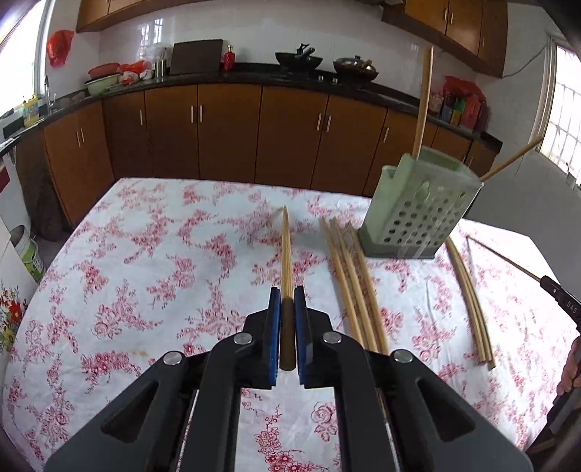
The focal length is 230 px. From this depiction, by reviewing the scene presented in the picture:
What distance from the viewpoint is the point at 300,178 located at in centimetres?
148.5

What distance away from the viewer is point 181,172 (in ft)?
4.606

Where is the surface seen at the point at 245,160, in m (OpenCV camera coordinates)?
(-0.285, -0.479, 1.380)

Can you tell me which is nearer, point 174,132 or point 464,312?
point 464,312

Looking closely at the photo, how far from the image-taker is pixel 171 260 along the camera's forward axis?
0.767 feet

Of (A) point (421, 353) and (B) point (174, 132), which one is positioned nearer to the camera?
(A) point (421, 353)

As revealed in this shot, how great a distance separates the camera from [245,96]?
1099mm

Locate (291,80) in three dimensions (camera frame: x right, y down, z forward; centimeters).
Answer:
(0.6, -89.0, 108.9)

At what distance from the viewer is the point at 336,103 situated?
1.144 meters

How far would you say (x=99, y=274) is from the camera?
0.191m

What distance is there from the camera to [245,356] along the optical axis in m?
0.072

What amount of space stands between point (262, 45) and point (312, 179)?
1146 mm

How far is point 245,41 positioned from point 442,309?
194.2 cm

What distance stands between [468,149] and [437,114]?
0.479 m

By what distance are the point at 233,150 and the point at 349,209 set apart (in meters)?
1.174

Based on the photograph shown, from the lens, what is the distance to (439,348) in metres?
0.191

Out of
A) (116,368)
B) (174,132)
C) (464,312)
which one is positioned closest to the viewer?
(116,368)

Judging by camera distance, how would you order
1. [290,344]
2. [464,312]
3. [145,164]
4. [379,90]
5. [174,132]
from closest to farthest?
[290,344]
[464,312]
[174,132]
[145,164]
[379,90]

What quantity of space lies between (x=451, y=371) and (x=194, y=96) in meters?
1.503

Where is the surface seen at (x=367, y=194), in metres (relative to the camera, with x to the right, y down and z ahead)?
(0.557, -0.299, 1.576)

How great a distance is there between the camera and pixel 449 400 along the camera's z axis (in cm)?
4.2

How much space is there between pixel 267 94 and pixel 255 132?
0.247 metres

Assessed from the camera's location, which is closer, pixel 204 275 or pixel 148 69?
pixel 204 275
